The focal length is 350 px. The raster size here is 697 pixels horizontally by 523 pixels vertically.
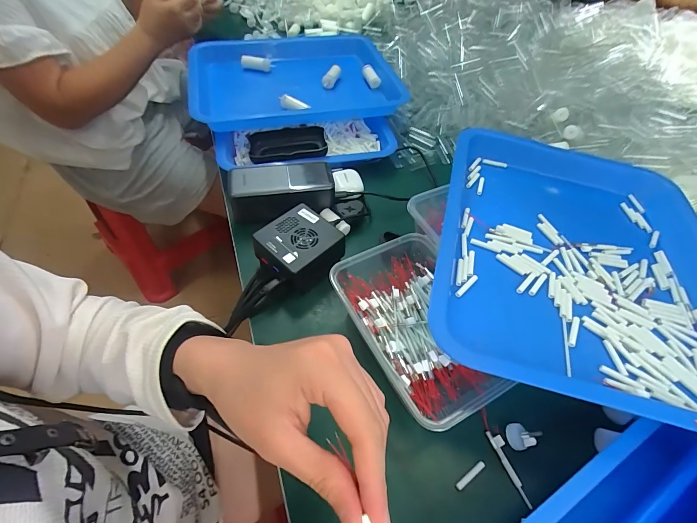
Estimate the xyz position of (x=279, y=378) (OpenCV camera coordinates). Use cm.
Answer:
(-3.3, 5.7, 16.8)

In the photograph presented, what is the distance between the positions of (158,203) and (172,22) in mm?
412

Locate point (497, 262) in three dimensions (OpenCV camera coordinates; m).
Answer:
(0.145, 0.001, 0.337)

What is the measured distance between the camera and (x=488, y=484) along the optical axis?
11.17 inches

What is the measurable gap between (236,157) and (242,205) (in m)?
0.122

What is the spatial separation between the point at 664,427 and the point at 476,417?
0.135 meters

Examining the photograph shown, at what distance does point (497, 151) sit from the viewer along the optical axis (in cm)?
44.1

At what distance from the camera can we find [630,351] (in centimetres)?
28.1

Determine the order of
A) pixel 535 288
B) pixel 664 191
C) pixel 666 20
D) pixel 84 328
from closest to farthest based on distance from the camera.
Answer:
1. pixel 84 328
2. pixel 535 288
3. pixel 664 191
4. pixel 666 20

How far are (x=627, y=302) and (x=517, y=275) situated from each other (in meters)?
0.097

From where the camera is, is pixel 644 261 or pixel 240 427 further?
pixel 644 261

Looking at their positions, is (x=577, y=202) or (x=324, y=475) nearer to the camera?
(x=324, y=475)

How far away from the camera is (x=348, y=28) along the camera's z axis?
80.6 centimetres

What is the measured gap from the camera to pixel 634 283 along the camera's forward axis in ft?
1.083

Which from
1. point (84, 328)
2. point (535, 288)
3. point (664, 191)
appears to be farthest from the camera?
point (664, 191)

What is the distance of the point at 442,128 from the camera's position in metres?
0.570

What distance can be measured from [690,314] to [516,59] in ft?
1.452

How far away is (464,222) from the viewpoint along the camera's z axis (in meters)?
0.366

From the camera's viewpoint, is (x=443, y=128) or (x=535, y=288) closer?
(x=535, y=288)

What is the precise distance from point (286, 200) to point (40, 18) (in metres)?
0.569

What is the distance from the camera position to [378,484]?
0.152 metres

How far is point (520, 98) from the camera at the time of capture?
0.556 metres

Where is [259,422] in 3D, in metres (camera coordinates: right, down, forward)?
(-0.044, 0.080, 0.171)
